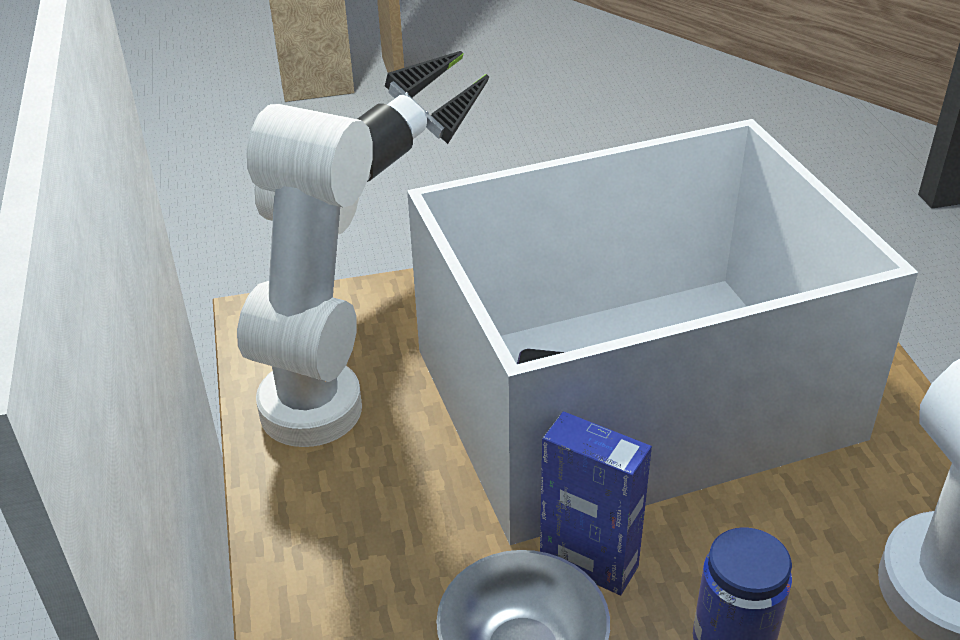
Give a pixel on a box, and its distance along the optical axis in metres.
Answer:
[594, 499], 0.960 metres

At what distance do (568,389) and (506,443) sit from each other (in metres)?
0.08

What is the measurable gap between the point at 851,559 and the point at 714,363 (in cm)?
23.4

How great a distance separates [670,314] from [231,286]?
1.73 metres

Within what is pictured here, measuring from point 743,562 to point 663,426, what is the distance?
17.0 centimetres

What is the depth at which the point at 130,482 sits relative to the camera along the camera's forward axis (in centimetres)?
80.5

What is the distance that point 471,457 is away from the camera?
1145mm

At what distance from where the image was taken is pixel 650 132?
11.040ft

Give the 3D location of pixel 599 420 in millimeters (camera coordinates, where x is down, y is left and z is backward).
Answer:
(90, -107, -1000)

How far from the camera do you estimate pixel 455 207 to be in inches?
45.90

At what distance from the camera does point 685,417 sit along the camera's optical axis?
1039 millimetres

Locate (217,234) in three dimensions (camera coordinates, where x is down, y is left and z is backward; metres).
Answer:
(-0.230, 0.707, -3.006)

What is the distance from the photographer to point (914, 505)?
1.09 m

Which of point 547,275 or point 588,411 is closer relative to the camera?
point 588,411

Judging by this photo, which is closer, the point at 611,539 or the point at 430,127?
the point at 611,539

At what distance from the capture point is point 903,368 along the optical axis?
1247 millimetres

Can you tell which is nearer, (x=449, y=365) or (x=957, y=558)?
(x=957, y=558)

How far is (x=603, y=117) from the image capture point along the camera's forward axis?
344.0cm
